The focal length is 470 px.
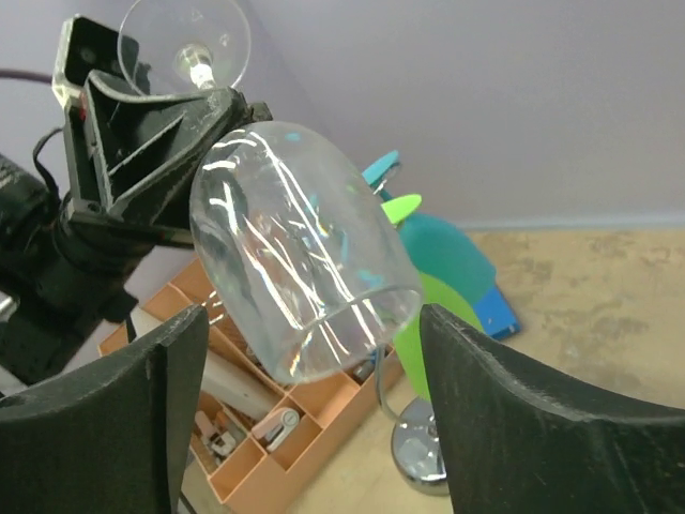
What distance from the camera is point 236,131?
0.178 m

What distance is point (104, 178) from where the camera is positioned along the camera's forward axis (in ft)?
0.707

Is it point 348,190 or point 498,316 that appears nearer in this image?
point 348,190

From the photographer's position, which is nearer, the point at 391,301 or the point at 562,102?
the point at 391,301

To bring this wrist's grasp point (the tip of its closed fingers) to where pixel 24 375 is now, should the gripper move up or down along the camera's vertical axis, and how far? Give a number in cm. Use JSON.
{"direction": "down", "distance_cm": 6.7}

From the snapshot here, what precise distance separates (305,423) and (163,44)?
0.572m

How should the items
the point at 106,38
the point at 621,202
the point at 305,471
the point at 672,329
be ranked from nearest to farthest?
1. the point at 106,38
2. the point at 672,329
3. the point at 305,471
4. the point at 621,202

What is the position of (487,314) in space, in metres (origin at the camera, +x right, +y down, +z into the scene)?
(0.217, 0.087, 0.710)

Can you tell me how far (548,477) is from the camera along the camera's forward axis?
0.226 feet

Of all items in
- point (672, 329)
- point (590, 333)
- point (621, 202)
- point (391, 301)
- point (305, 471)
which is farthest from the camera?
point (621, 202)

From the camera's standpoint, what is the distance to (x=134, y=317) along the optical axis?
69.4 cm

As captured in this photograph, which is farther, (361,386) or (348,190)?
(361,386)

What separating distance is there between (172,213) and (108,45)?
13.2cm

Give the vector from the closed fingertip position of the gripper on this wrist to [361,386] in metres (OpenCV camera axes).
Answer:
(0.037, 0.177, 0.550)

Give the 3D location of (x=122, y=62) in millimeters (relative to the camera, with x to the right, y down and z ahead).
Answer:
(-107, -95, 222)

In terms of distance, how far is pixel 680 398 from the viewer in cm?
48.5

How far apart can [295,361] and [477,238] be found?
820 millimetres

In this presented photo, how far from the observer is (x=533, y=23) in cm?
62.6

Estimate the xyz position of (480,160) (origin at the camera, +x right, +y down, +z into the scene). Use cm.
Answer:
(24.4, -17.2, 84.3)

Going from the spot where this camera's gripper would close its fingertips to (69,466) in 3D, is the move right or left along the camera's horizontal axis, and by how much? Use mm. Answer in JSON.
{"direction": "left", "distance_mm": 30}

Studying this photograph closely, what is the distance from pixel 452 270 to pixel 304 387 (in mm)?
345

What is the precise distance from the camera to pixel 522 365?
9.4cm

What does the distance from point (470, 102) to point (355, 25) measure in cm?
23.8

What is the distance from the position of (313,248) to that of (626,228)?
0.722m

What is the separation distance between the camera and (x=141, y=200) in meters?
0.209

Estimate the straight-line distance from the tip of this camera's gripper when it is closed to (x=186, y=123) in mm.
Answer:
113

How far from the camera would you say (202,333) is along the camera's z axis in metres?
0.140
